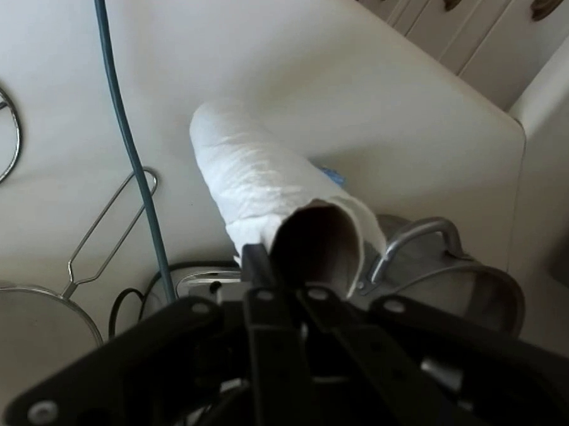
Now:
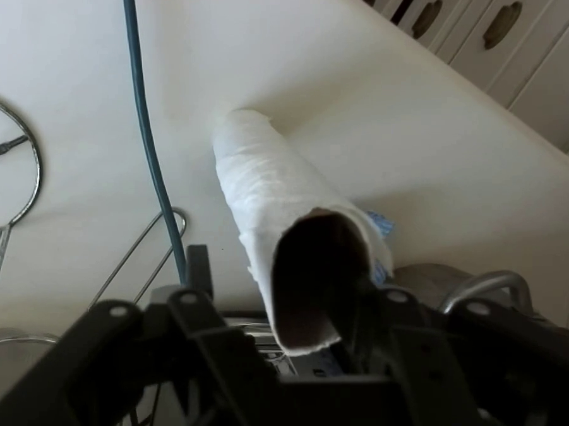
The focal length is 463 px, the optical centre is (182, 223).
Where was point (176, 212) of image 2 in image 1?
[147, 171]
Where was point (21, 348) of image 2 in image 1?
[11, 297]
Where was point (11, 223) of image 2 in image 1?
out of view
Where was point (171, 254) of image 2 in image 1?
[143, 211]
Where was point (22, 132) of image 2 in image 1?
[1, 99]
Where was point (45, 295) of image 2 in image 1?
[29, 250]
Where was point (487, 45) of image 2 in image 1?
[447, 7]
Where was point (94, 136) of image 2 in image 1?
[68, 101]
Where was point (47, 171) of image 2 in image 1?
[26, 135]
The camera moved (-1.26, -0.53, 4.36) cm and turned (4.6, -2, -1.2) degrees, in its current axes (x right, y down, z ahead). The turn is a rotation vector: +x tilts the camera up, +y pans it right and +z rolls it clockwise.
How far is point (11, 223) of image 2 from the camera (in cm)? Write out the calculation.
In image 1: out of view, so can't triangulate
Depth by eye ≈ 40.5 cm
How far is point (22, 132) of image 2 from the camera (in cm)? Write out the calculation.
In image 1: (1, 99)
Lens distortion: small
Corrected for the turn = (1, 99) rotated by (-4.6, 2, 1.2) degrees = (25, 136)
Shift in y = 136 − 132 = 4 px, too small to triangulate
Depth by eye ≈ 37.6 cm
